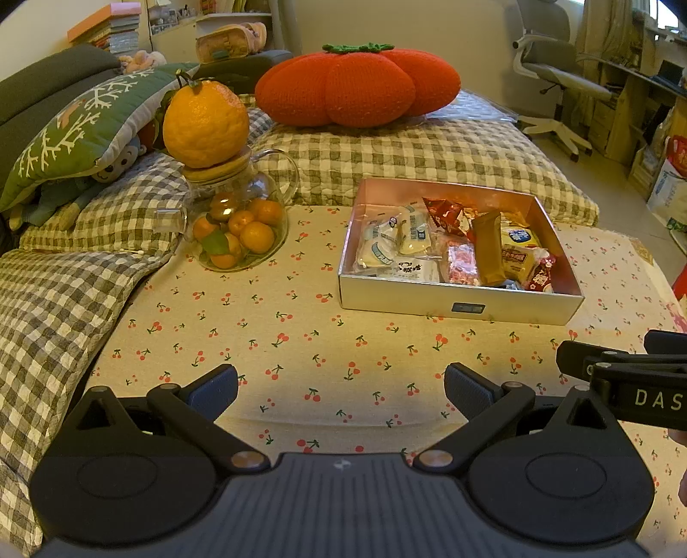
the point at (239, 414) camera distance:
10 inches.
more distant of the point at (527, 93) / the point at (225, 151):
The point at (527, 93).
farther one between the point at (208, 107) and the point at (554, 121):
The point at (554, 121).
